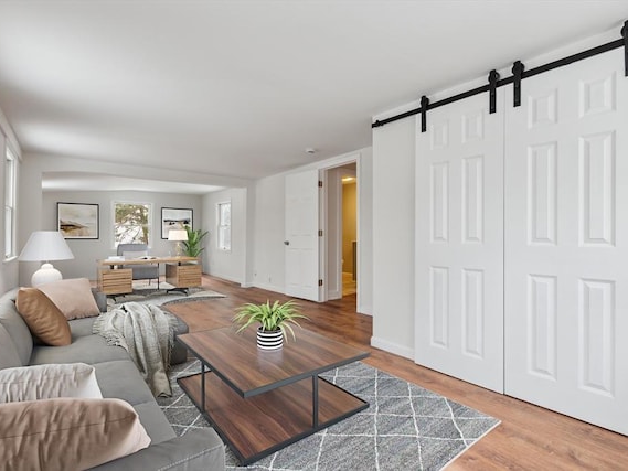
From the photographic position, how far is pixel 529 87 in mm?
2321

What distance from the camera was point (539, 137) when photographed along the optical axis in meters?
2.26

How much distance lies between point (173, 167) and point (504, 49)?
5.17 meters

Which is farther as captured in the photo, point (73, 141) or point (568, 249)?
point (73, 141)

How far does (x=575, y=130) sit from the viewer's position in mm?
2092

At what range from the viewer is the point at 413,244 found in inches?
122

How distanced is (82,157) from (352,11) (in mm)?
4892

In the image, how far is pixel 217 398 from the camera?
232 centimetres

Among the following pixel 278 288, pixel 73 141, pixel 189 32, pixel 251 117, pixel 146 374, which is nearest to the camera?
pixel 189 32

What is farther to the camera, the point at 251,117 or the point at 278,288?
the point at 278,288

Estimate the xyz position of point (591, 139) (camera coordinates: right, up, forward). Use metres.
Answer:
(1.63, 0.56, 2.04)

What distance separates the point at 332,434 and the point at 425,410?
2.10ft

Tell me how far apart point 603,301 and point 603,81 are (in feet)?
4.17

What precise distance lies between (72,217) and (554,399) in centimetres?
982

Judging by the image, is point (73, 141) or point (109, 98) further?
point (73, 141)

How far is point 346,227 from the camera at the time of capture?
8591mm

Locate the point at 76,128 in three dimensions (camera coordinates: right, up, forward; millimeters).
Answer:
(-2561, 1157, 3836)

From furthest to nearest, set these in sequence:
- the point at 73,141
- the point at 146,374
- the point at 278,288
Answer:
the point at 278,288 → the point at 73,141 → the point at 146,374

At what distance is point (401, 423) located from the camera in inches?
80.2

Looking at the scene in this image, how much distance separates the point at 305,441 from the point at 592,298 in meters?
1.84

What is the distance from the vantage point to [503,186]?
95.8 inches

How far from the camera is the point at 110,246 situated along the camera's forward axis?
8882 millimetres

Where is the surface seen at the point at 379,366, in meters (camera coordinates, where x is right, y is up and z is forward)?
(0.55, -1.10, 2.93)
